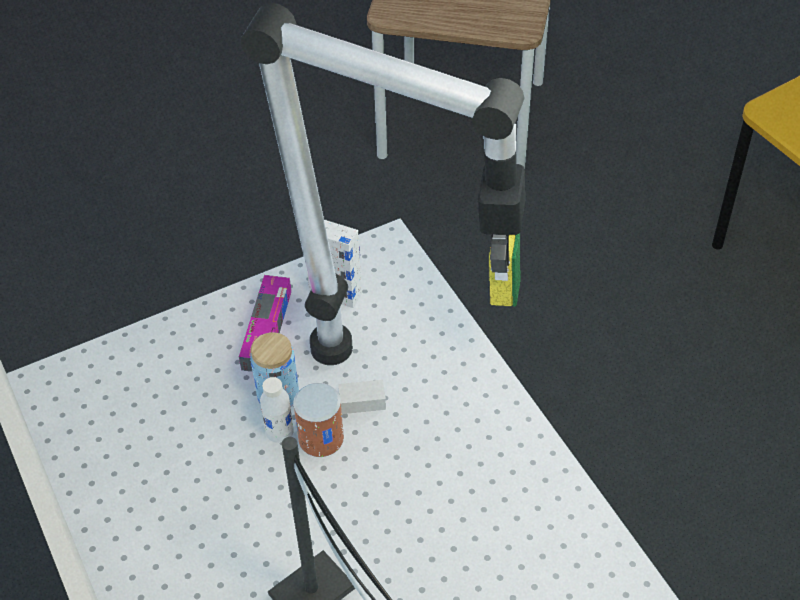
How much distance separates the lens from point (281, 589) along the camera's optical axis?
1886 millimetres

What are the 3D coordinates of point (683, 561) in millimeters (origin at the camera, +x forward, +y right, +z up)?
(2684, 600, -553)

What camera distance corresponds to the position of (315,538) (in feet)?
6.419

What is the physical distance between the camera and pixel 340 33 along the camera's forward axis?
3.839 m

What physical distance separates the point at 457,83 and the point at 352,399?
24.93 inches

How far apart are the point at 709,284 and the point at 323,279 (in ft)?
4.796

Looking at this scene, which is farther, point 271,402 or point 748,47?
point 748,47

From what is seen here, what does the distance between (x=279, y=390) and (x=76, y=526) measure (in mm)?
380

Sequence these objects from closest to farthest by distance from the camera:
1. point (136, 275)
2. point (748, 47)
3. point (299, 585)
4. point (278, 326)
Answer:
point (299, 585)
point (278, 326)
point (136, 275)
point (748, 47)

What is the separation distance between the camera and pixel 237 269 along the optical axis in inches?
127.38

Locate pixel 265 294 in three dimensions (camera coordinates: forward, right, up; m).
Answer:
(2.222, -0.236, 0.010)

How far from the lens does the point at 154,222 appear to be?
3.347 metres

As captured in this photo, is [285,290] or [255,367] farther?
[285,290]

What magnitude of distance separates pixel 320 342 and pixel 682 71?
1962mm

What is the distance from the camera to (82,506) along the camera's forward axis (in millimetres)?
2001

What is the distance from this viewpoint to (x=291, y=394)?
2086 millimetres

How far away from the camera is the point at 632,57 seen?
3.743 m
